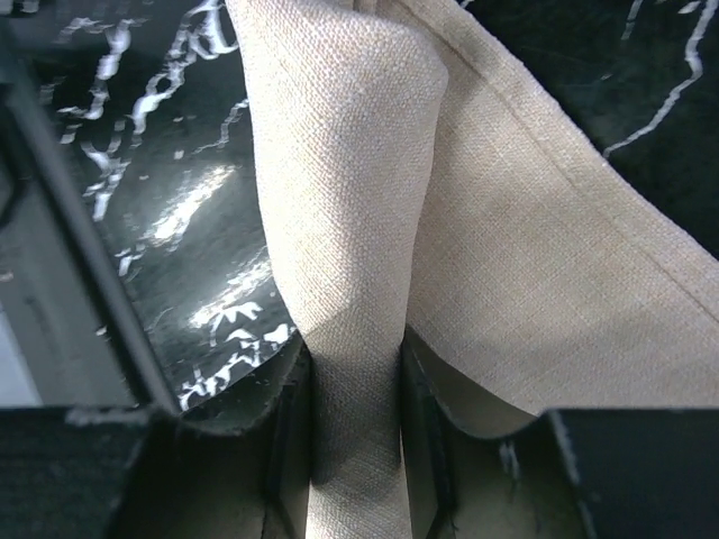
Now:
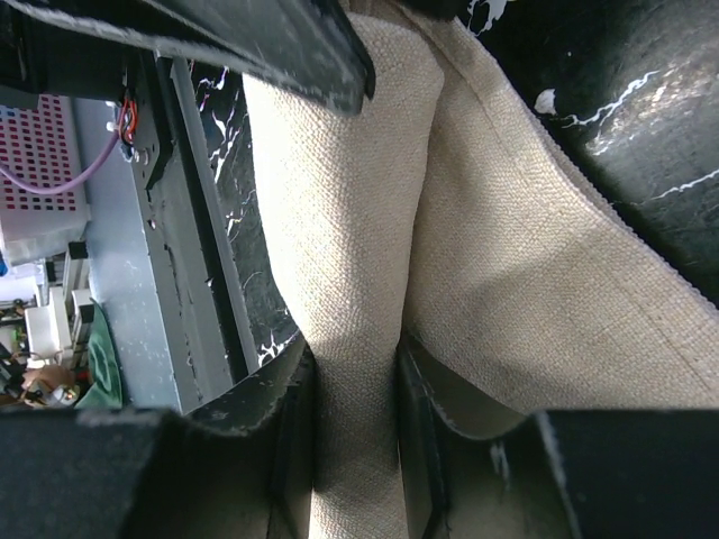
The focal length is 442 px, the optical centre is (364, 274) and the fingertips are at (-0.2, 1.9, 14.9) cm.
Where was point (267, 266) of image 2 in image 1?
[184, 300]
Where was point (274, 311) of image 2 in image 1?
[196, 345]
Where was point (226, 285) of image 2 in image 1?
[120, 332]
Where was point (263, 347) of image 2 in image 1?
[185, 386]
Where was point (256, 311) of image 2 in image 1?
[172, 350]
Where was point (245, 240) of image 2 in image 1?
[149, 278]
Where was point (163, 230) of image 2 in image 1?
[22, 281]
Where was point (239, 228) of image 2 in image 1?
[138, 266]
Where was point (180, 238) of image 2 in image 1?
[49, 287]
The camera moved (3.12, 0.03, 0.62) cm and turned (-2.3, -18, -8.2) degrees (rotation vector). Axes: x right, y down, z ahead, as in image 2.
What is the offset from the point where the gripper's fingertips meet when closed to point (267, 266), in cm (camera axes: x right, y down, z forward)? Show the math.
In image 1: (184, 300)
Lens distortion: small
Without the rotation = (184, 300) rotated by (2.3, 18, 8.2) degrees = (331, 266)
Shift in x = 331 − 267 = 64 px
Pixels from centre = 331 − 364 = -33 px
Depth = (focal length × move right − pixels from centre × move ahead) / shift = (442 × 3.12 − (-33) × 0.62) / 64 = (1379.04 − (-20.46)) / 64 = 1399.5 / 64 = 21.9 cm
Right of the camera = (x − centre x) × depth / focal length = (267 − 364) × 21.9 / 442 = -4.8 cm
Down from the camera = (y − centre y) × depth / focal length = (266 − 274) × 21.9 / 442 = -0.4 cm
Offset = (right, down, depth) − fingertips = (-4.8, -0.4, 21.9) − (-0.2, 1.9, 14.9) = (-4.6, -2.3, 7.0) cm
Between the fingers? no
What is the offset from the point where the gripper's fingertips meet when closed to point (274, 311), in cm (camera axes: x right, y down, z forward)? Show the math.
In image 1: (196, 345)
Lens distortion: small
Without the rotation = (196, 345) rotated by (2.3, 18, 8.2) degrees = (336, 309)
Shift in x = 336 − 274 = 62 px
Pixels from centre = 336 − 364 = -28 px
Depth = (focal length × move right − pixels from centre × move ahead) / shift = (442 × 3.12 − (-28) × 0.62) / 62 = (1379.04 − (-17.36)) / 62 = 1396.4 / 62 = 22.5 cm
Right of the camera = (x − centre x) × depth / focal length = (274 − 364) × 22.5 / 442 = -4.6 cm
Down from the camera = (y − centre y) × depth / focal length = (311 − 274) × 22.5 / 442 = 1.9 cm
Offset = (right, down, depth) − fingertips = (-4.6, 1.9, 22.5) − (-0.2, 1.9, 14.9) = (-4.4, 0.0, 7.6) cm
Between the fingers? no
